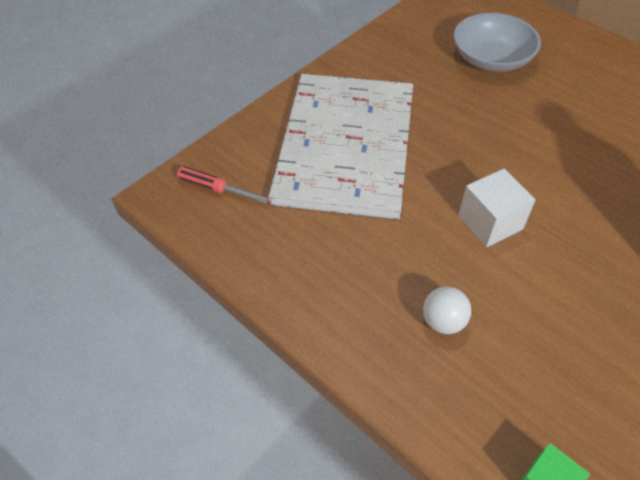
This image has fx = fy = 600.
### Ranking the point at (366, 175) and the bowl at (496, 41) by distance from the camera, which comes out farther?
bowl at (496, 41)

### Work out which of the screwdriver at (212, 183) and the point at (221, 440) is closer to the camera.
screwdriver at (212, 183)

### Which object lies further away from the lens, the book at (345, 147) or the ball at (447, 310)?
book

